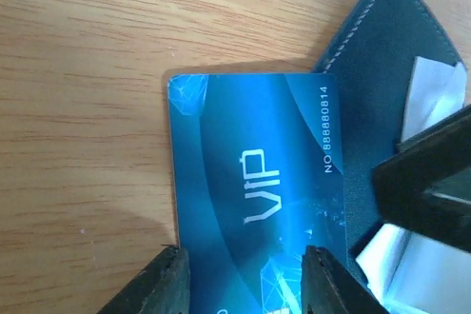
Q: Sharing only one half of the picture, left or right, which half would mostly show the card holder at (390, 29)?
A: right
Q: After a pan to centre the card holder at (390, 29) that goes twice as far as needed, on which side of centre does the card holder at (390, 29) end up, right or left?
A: left
